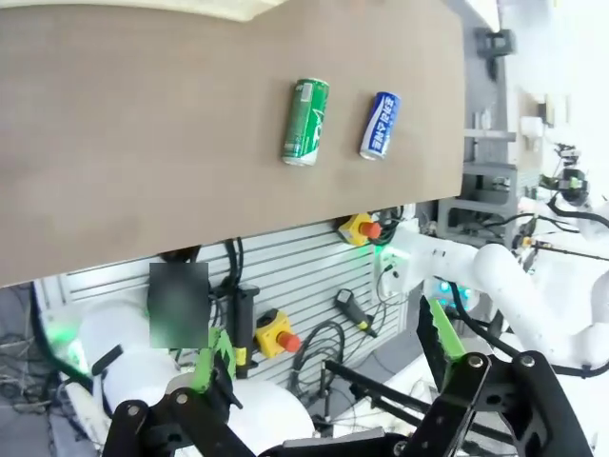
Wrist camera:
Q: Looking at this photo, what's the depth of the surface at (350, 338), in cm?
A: I'd estimate 98.7 cm.
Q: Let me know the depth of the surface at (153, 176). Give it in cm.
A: It's roughly 40.7 cm from the lens.
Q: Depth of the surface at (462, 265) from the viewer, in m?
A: I'd say 0.844 m.
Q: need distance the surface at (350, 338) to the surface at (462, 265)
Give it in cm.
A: 38.8 cm or so.
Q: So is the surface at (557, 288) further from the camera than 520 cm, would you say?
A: nope
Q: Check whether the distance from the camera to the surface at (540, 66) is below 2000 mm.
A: nope
